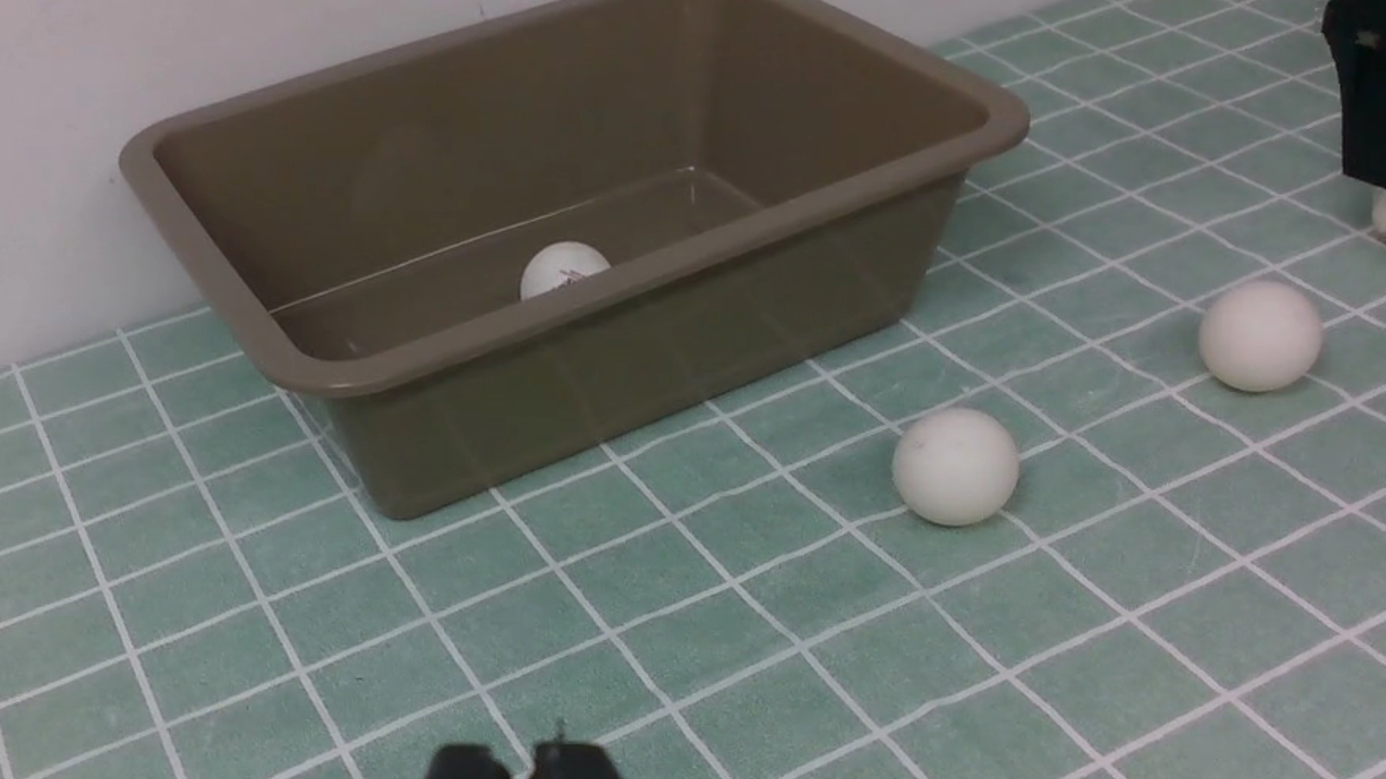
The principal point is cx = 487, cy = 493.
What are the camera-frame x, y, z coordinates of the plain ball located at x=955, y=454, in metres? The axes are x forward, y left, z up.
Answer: (0.477, -0.156, 0.013)
